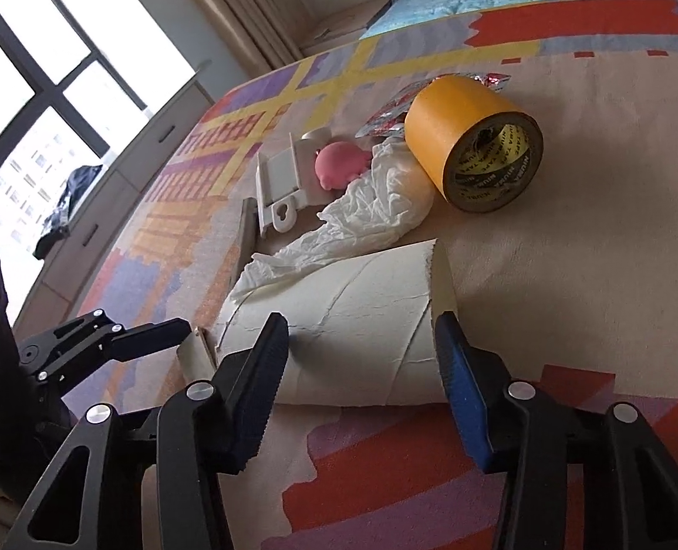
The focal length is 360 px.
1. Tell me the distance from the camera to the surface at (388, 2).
Looks like 143.4 cm.
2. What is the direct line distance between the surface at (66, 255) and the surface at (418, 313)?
Roughly 150.6 cm in a straight line.
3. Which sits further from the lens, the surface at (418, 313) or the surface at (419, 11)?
The surface at (419, 11) is further.
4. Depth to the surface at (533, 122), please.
It's 11.1 cm away.
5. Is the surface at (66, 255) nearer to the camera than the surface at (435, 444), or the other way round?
Pretty sure it's the surface at (435, 444).
